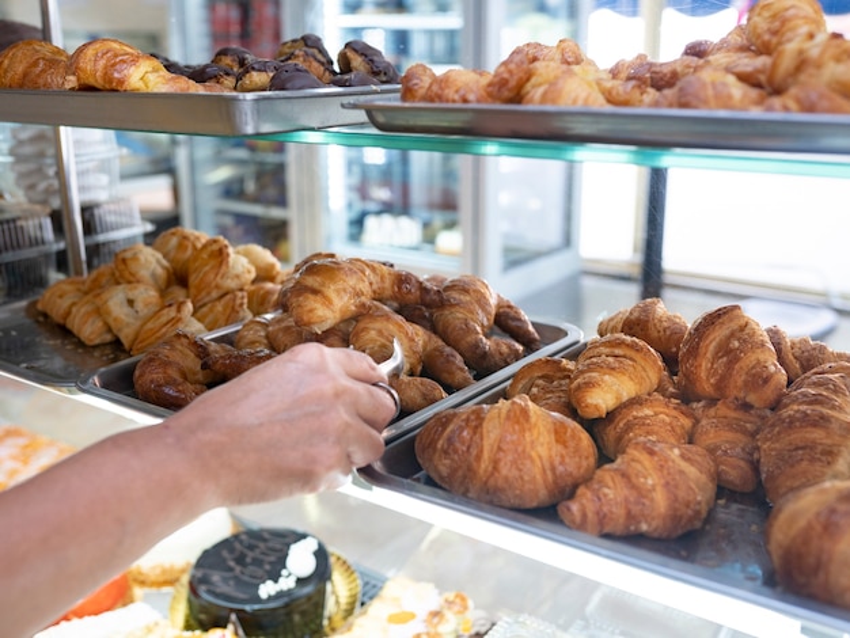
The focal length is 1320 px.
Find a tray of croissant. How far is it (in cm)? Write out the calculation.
Position in the image: (345, 315)
Edge pixels: (80, 376), (573, 327)
Apparent size = √((573 − 80)² + (376 − 327)²) = 495 px
True size ≈ 37.1 cm
Depth = focal length × true size / apparent size = 1320 × 37.1 / 495 = 98.9 cm
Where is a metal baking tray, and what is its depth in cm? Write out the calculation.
Position in the image: (125, 391)
Edge pixels: (80, 387), (581, 338)
Apparent size = √((581 − 80)² + (387 − 338)²) = 503 px
True size ≈ 38.7 cm
Depth = focal length × true size / apparent size = 1320 × 38.7 / 503 = 101.6 cm
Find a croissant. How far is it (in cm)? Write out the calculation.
Position in the image: (507, 454)
Edge pixels: (414, 445), (595, 462)
Apparent size = √((595 − 414)² + (462 − 445)²) = 182 px
True size ≈ 10.9 cm
Depth = focal length × true size / apparent size = 1320 × 10.9 / 182 = 79.1 cm
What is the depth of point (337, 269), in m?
0.986
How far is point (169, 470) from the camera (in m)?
0.739
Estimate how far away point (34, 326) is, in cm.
118.6
